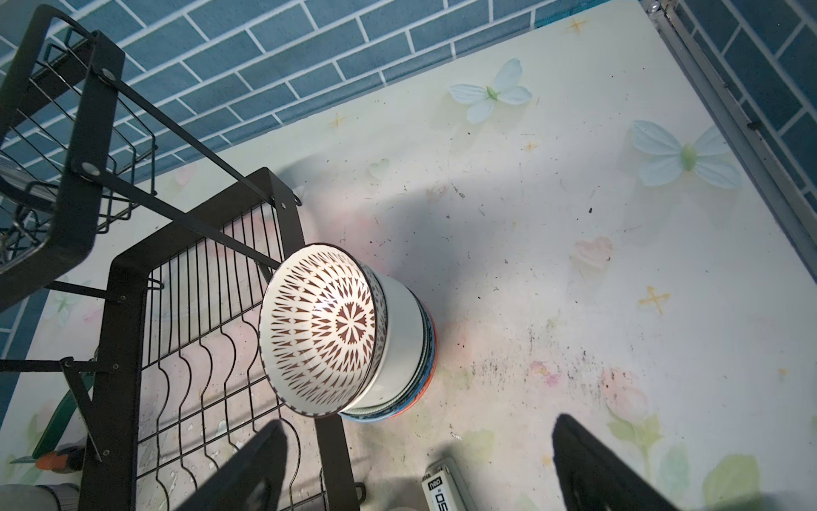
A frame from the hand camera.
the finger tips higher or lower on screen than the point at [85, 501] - higher
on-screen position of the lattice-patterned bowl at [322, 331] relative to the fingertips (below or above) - above
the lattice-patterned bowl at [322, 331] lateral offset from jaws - left: 8.0 cm
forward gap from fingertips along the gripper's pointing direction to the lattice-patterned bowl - 14.3 cm
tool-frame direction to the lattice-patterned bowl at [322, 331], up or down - down
